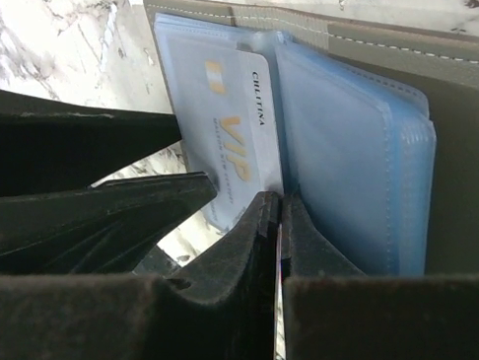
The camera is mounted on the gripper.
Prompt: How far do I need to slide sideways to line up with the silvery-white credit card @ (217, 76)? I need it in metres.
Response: left by 0.021 m

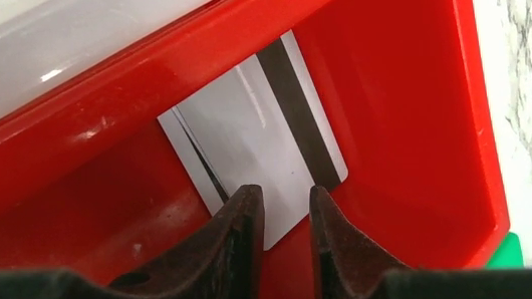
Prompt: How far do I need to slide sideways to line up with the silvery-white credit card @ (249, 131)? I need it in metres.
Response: left by 0.014 m

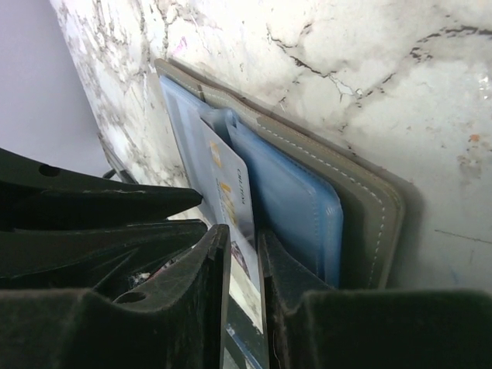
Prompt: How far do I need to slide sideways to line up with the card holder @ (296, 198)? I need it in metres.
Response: right by 0.018 m

